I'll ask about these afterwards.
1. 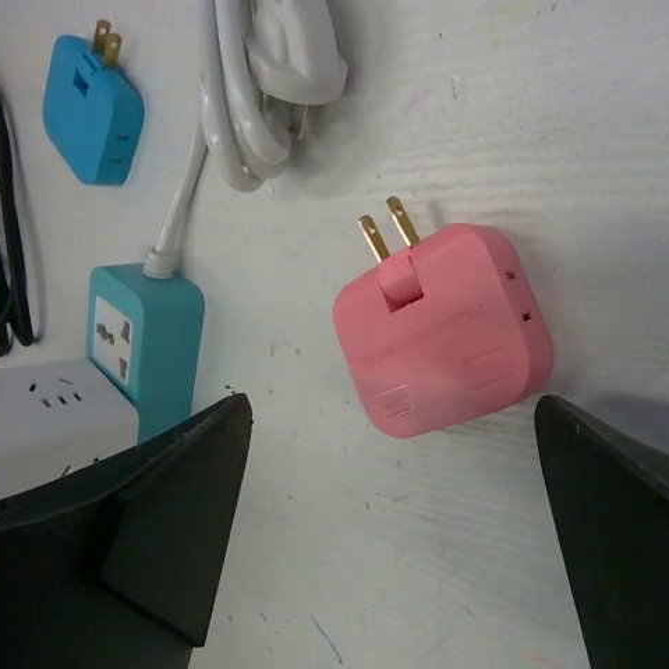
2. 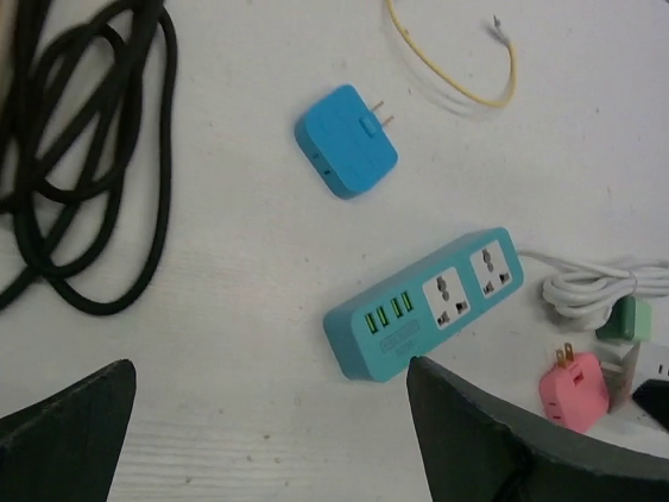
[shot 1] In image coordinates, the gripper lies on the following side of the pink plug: left.
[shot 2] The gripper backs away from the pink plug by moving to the left.
